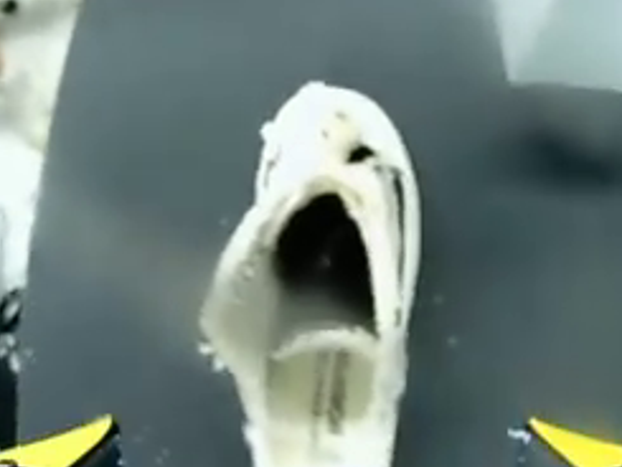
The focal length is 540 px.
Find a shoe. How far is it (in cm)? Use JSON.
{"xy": [305, 315], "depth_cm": 26.1}
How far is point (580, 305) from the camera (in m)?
0.33
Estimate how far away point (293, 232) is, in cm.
27.7
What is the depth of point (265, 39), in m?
0.40
